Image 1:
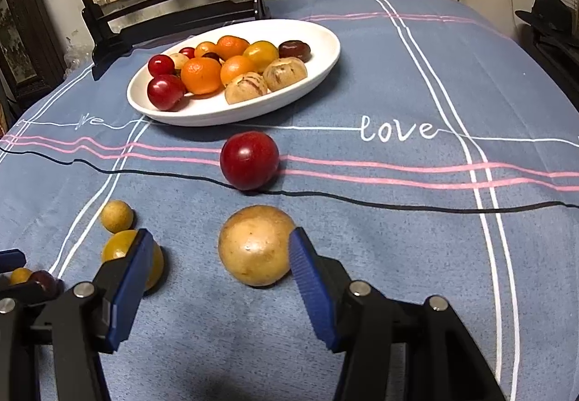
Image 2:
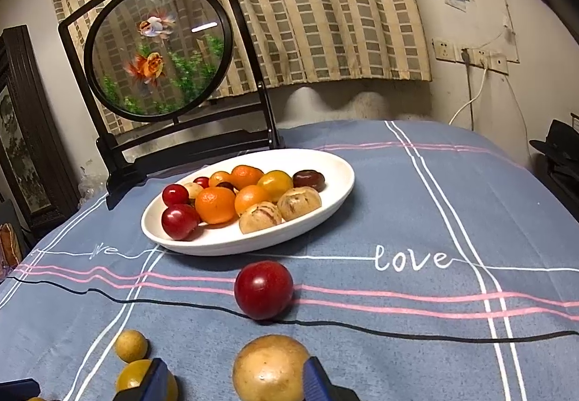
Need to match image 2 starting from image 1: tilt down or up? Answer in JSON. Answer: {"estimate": "up"}
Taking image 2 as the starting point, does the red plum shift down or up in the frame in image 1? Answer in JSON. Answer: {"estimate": "up"}
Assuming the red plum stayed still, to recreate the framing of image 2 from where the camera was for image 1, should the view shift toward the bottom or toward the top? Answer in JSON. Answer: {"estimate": "toward the top"}
